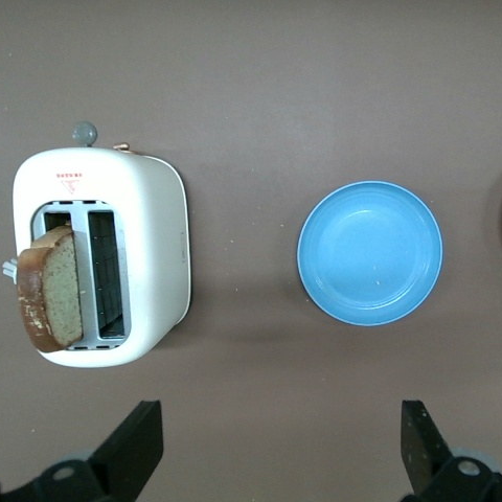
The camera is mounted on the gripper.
Q: fingertip offset to the toaster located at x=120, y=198 in gripper frame, in centimetres? A rough figure will do. Answer in JSON. Count left and up and forward as positive.
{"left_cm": 17, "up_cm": 10, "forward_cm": 23}
How far do the fingertips need to slide left or right to match up with the blue plate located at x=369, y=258, in centimetres? A rough figure will do. Answer in JSON. Use signs: + is left.
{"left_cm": -9}
Distance, please: fingertips to the slice located at x=48, y=293. In centimetres, please. A rough figure will do. Answer in JSON.
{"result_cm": 28}
How far does the hand need to go straight ahead to be even with the blue plate, in centimetres? A rough figure will do. Answer in JSON.
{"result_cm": 41}
Gripper-frame vertical error to the blue plate, in centimetres? A rough figure will do. Answer in JSON. Use signs: + is up.
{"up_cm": 2}
